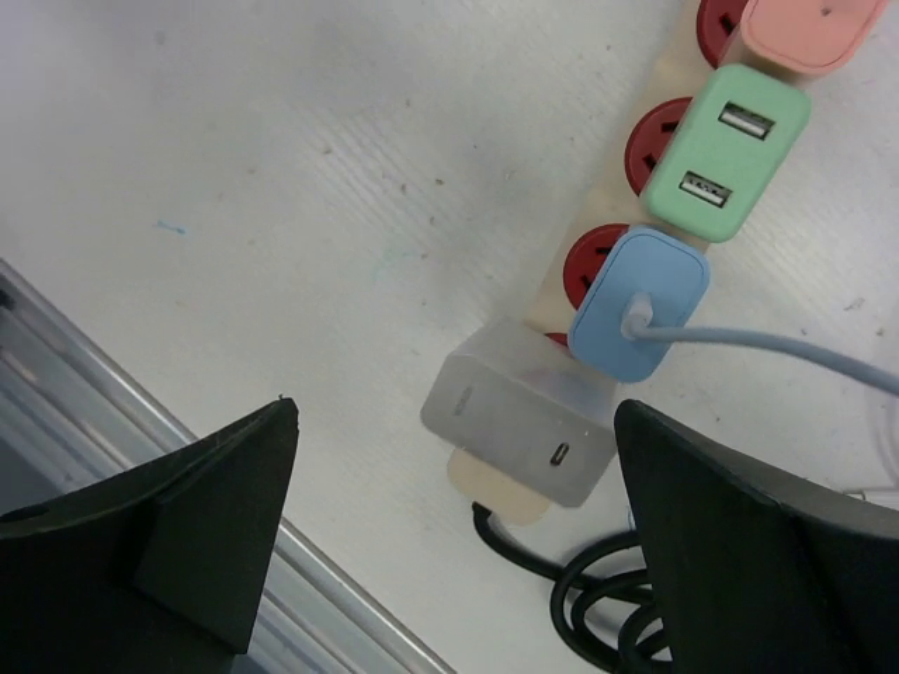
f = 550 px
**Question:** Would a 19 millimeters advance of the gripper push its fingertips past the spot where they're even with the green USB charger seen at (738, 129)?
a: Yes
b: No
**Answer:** b

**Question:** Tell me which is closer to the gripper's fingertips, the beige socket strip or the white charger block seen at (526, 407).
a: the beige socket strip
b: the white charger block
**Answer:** b

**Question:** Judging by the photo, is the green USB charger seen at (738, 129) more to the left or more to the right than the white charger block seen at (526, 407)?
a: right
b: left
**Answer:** a

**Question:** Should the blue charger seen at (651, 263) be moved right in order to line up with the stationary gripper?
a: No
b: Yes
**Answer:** a

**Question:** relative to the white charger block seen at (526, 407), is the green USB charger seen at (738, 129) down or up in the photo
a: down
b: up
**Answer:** b

